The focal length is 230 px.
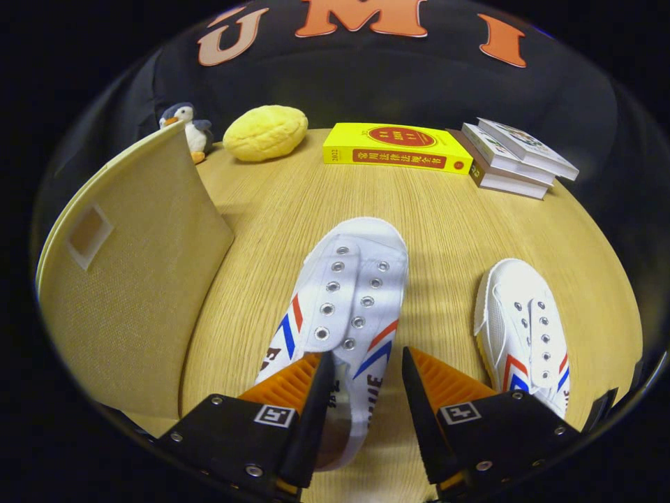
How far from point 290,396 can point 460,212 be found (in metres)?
0.301

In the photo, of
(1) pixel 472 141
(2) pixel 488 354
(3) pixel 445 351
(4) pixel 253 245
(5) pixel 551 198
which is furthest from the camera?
(1) pixel 472 141

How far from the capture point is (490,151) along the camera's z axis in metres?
0.291

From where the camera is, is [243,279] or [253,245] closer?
[243,279]

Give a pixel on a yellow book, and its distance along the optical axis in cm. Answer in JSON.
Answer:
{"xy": [394, 148], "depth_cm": 34.0}

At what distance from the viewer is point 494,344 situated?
0.121 meters

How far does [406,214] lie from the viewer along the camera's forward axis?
0.273m

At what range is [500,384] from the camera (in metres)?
0.099

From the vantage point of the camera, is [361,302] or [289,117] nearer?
[361,302]

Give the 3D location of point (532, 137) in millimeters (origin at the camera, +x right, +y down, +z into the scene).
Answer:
(468, -339, 329)

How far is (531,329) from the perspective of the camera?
0.112 meters

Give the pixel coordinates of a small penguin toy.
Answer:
(188, 129)

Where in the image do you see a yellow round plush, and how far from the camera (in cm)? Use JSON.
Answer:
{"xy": [265, 133], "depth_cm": 34.8}

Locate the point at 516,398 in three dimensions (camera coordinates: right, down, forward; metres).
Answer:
(0.070, 0.068, 0.050)

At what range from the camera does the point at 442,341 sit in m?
0.157

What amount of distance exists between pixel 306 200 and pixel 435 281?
0.208 m

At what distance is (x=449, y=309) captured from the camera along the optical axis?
176 millimetres

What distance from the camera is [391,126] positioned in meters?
0.436

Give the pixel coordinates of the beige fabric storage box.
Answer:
(132, 279)

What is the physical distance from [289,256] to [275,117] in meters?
0.312

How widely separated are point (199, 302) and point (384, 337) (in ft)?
0.588

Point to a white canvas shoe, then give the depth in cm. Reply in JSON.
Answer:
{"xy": [349, 279], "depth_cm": 14.7}
